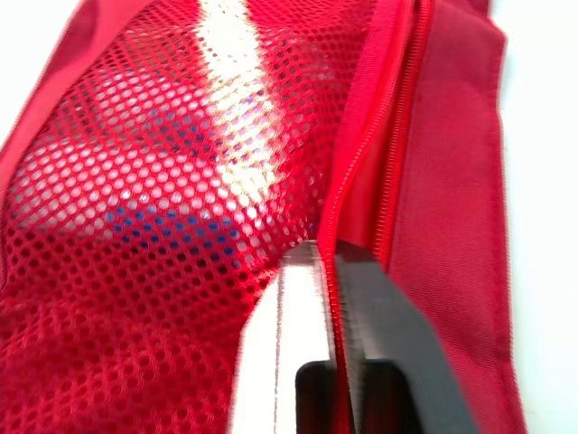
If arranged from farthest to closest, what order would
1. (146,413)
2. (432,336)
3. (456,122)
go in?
1. (456,122)
2. (146,413)
3. (432,336)

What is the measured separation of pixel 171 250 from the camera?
0.10 m

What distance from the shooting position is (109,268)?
105mm

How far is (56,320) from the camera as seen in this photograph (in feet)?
0.34

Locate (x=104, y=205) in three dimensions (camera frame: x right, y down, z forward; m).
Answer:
(-0.058, -0.004, 0.108)

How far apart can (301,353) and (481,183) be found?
0.09m

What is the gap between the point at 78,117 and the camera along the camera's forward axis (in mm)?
122

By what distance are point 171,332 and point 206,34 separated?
4.20 inches

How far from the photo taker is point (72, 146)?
0.384ft

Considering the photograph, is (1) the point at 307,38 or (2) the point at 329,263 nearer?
(2) the point at 329,263

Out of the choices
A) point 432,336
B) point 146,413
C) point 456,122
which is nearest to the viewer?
point 432,336

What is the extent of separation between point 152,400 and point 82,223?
56 millimetres

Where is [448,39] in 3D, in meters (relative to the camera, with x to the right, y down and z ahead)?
(0.059, -0.067, 0.131)

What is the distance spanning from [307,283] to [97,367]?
6.8 cm

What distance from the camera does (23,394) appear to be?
0.10m

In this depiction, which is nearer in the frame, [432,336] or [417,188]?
[432,336]

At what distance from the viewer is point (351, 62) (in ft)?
0.40

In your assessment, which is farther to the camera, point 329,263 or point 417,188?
point 417,188

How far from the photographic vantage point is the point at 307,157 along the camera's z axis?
0.11 metres

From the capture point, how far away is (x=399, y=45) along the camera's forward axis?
11.8 cm

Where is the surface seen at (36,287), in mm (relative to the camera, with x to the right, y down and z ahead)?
(-79, 21, 108)

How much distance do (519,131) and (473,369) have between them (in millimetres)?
87

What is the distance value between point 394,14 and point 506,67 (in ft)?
0.17
